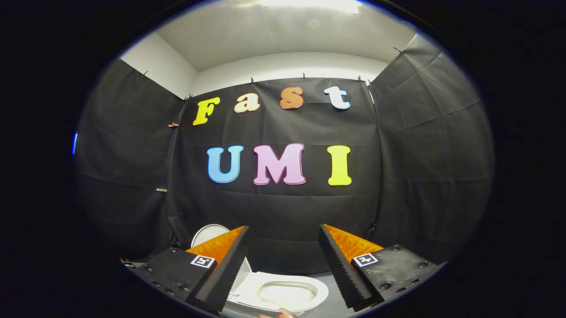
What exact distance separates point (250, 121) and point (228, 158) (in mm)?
373

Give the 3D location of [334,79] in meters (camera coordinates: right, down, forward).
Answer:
(0.450, -0.921, 1.086)

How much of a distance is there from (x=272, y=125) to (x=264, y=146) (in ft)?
0.654

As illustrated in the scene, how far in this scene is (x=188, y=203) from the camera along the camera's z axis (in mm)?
987

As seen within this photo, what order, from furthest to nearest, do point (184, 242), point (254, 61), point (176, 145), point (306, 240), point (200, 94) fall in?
point (254, 61) > point (200, 94) > point (176, 145) > point (184, 242) > point (306, 240)

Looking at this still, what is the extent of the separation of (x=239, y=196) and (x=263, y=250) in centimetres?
46.9

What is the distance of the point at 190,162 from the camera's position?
107.1 centimetres

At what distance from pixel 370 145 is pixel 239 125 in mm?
1003

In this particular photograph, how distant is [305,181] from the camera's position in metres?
0.898

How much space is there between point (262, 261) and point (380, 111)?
1.556 m

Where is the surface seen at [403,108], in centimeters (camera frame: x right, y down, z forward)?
(74.3, -41.1, 63.0)

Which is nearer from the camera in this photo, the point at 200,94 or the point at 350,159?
the point at 350,159

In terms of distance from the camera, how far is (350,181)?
0.861 meters

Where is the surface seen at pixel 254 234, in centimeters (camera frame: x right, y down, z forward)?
(-21.8, 54.0, 86.2)

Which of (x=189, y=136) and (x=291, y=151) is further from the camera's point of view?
(x=189, y=136)

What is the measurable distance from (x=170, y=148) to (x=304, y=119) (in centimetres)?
132.2

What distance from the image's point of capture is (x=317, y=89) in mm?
1070

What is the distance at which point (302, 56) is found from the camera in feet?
5.832

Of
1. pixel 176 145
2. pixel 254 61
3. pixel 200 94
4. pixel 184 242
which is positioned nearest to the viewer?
pixel 184 242

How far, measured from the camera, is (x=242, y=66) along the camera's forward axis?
1897mm

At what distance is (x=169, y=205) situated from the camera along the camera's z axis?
38.32 inches

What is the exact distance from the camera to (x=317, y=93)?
1056mm

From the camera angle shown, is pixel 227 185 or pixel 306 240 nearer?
pixel 306 240
